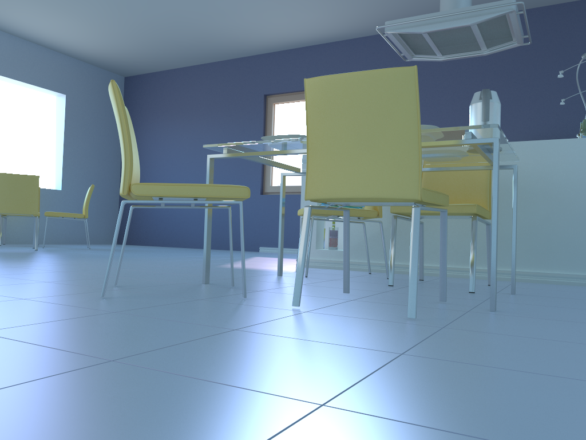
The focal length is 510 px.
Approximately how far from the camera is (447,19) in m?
3.15

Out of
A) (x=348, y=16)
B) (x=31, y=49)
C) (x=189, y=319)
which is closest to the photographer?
(x=189, y=319)

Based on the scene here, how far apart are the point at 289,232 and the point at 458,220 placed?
128 inches

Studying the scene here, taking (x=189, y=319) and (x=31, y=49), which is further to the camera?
(x=31, y=49)

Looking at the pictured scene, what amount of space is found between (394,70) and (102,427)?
3.86 feet

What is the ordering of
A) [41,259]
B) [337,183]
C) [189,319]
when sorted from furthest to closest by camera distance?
[41,259]
[337,183]
[189,319]

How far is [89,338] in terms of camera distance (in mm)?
1014

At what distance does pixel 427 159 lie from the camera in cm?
227

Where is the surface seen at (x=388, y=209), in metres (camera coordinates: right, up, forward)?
(0.61, 0.06, 3.26)

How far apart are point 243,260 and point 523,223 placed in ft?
6.19

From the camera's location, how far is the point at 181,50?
641 centimetres

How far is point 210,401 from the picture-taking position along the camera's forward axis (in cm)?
66

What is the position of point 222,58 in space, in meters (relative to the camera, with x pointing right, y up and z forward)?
(-0.92, 2.11, 6.63)

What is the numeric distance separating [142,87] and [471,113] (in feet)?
20.7

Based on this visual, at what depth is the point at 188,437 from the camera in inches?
21.3

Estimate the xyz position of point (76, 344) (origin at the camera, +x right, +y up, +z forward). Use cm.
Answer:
(-41, -23, 96)

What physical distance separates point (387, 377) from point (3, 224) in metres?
6.33

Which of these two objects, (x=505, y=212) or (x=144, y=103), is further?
(x=144, y=103)

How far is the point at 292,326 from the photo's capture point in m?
1.23

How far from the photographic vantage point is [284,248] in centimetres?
614

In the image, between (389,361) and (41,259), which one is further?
(41,259)

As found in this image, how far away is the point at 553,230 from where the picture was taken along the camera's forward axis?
2799 mm

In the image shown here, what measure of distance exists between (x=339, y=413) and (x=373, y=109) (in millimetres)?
1012
